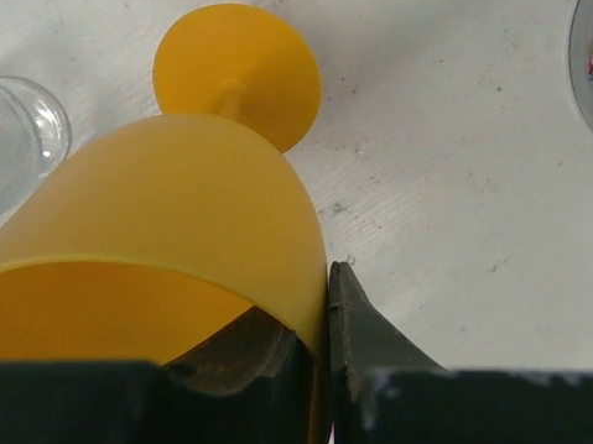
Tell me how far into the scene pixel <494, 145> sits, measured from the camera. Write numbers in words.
Twelve inches
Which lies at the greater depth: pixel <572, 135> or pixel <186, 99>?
Pixel <572, 135>
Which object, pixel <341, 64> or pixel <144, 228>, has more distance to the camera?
Pixel <341, 64>
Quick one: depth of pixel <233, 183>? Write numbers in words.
Four inches
